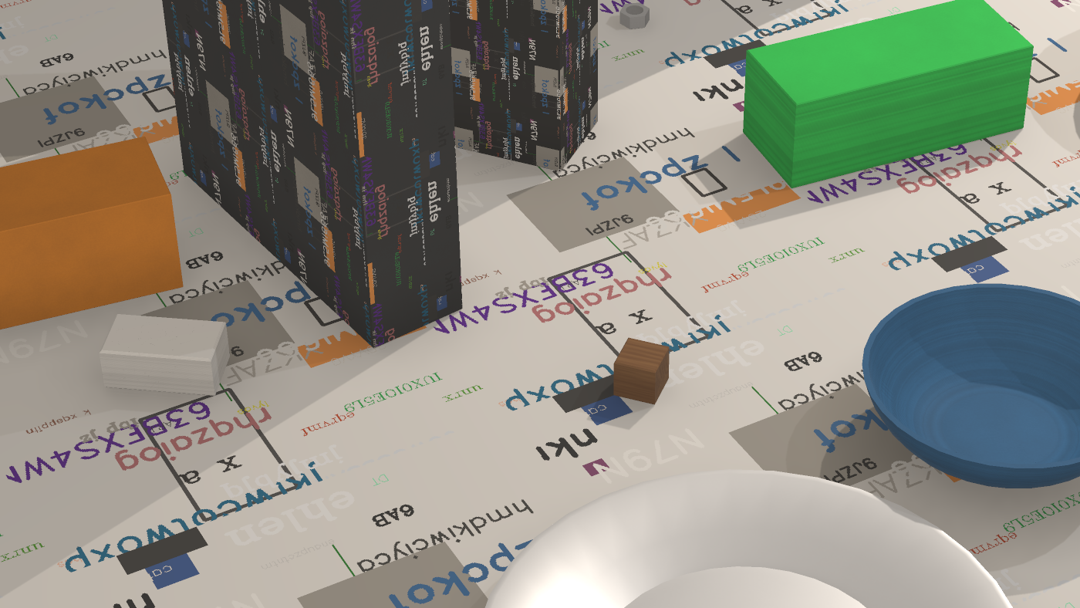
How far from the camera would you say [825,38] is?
1.374 meters

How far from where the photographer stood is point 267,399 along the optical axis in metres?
1.222

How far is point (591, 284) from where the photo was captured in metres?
1.292

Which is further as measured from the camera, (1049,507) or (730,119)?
(730,119)

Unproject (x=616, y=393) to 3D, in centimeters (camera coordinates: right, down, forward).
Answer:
(3.8, 4.4, 121.8)

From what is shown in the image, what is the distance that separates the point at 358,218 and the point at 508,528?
17.6cm

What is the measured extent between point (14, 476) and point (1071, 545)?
0.500m

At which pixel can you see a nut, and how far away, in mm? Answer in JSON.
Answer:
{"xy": [634, 15], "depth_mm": 1487}

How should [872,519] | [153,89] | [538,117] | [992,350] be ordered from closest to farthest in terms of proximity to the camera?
[872,519] < [992,350] < [538,117] < [153,89]

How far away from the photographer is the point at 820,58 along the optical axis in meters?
1.359

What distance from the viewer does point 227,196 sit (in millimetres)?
1337

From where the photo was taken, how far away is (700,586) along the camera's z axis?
1.108m

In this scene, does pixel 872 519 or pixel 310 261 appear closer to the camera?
pixel 872 519

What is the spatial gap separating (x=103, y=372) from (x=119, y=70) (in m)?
0.297

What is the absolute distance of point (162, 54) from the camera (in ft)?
4.846

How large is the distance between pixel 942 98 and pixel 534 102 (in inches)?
8.89

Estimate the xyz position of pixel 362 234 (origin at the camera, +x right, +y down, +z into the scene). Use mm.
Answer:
(-87, -34, 1209)

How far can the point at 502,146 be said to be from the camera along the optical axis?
137.9 cm
